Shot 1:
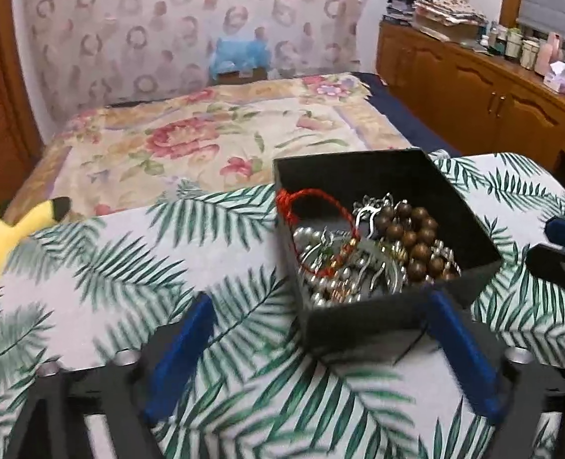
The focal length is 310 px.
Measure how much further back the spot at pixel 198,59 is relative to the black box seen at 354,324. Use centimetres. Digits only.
150.9
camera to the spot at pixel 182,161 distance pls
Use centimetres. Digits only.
85.4
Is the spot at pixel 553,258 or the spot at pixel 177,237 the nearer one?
spot at pixel 553,258
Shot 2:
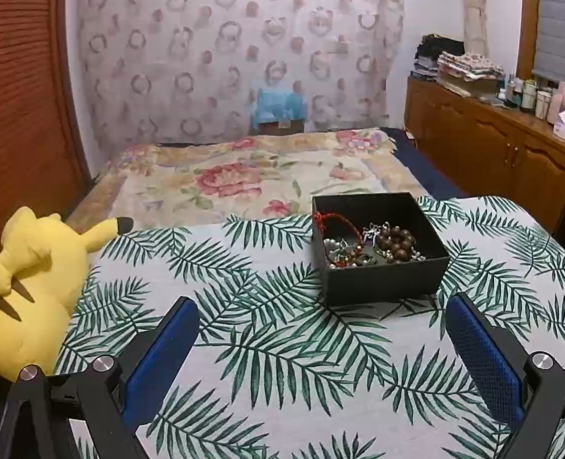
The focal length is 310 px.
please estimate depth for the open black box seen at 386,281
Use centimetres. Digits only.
28.7
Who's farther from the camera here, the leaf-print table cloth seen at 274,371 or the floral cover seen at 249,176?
floral cover
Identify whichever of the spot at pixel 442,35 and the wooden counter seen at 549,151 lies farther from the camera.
spot at pixel 442,35
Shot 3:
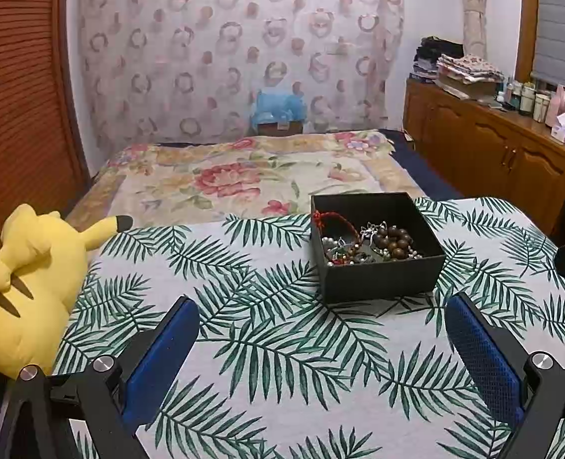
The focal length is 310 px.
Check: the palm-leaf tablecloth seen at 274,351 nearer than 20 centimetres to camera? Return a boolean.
False
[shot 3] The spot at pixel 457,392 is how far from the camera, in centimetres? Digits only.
21.5
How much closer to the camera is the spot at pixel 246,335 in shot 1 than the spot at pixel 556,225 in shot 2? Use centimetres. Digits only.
74.8
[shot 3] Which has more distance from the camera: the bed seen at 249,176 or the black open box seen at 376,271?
bed
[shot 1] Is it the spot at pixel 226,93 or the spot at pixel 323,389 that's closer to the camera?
spot at pixel 323,389
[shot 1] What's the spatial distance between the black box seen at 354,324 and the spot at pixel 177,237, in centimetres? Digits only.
16.4
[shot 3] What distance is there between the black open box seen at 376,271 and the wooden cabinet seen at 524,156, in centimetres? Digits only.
133.2
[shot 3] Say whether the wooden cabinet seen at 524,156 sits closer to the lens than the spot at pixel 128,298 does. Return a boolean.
False
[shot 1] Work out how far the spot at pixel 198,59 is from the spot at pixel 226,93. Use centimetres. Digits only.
75.2
